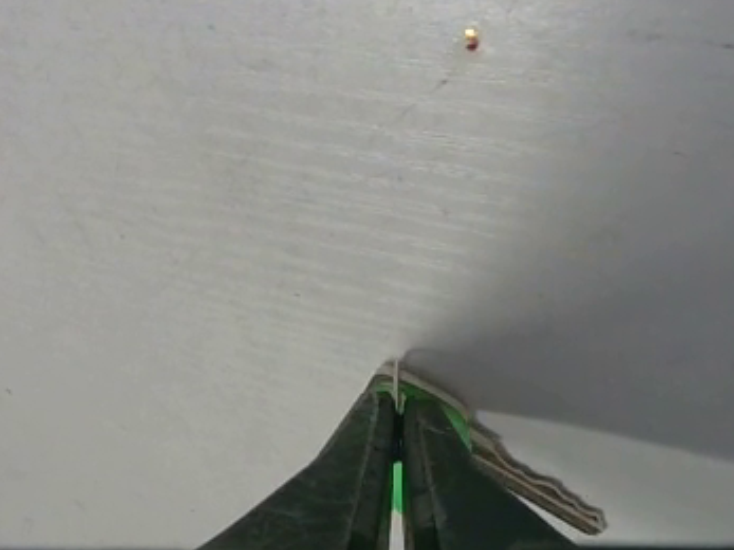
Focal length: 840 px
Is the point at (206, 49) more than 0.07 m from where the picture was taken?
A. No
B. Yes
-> B.
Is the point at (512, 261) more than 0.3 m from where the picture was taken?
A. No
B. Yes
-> A.
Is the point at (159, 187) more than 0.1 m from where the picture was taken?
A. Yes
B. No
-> A.
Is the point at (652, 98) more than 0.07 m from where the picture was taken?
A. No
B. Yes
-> B.
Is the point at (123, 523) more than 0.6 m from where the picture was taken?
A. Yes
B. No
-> B.
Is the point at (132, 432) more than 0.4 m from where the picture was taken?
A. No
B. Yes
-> A.
